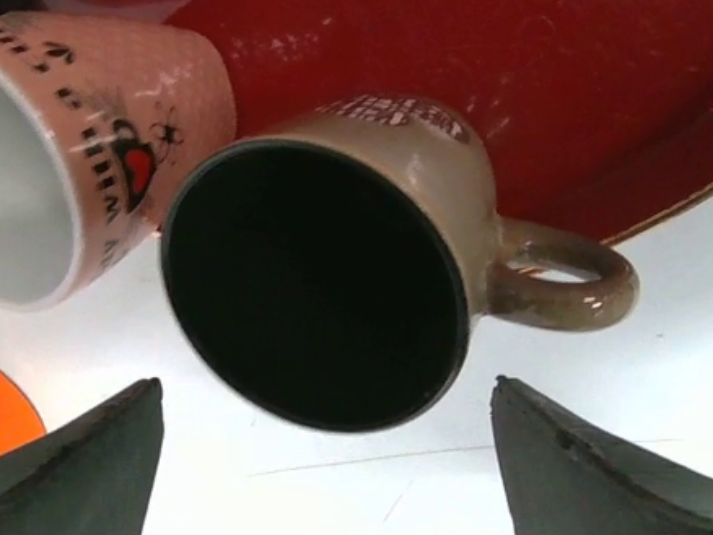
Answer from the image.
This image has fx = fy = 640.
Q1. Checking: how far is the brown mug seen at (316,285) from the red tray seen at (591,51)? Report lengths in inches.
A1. 3.7

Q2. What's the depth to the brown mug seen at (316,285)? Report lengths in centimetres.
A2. 15.9

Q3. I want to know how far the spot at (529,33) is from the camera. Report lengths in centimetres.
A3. 17.5

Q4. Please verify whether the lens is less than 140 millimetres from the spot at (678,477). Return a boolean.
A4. True

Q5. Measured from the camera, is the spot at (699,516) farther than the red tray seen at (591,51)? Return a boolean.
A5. False

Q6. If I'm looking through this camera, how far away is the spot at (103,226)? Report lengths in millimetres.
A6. 144

